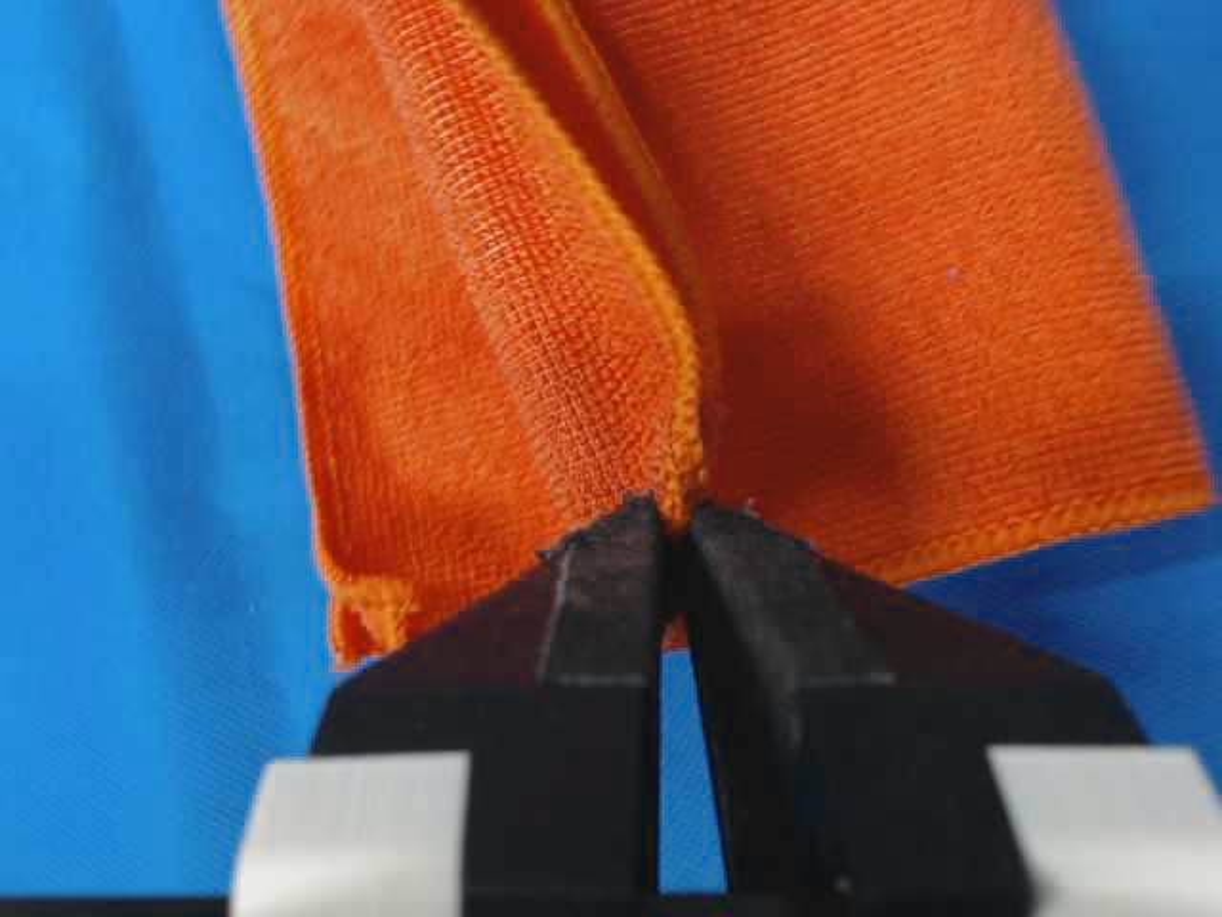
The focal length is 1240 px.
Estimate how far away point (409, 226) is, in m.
0.211
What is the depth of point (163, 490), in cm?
23.2
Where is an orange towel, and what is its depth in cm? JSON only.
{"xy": [791, 256], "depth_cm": 19.7}
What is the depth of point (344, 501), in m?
0.206
